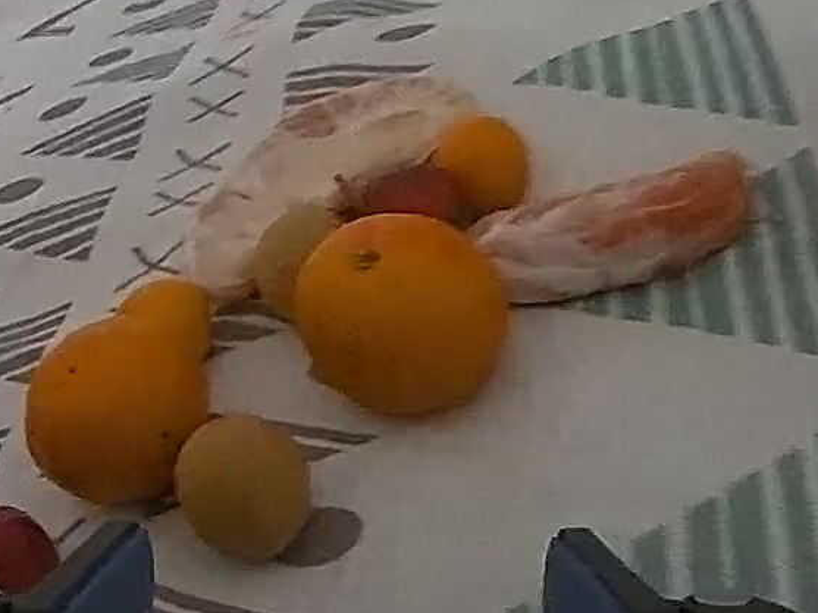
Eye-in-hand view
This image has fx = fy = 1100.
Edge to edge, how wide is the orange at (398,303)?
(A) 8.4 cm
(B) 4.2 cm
(B) 4.2 cm
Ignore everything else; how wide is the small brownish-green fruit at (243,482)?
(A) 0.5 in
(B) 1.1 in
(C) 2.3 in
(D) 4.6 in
(B) 1.1 in
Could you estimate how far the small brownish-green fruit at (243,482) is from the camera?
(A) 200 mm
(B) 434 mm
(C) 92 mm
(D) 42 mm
(A) 200 mm
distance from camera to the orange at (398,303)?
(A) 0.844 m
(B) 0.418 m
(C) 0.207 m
(C) 0.207 m
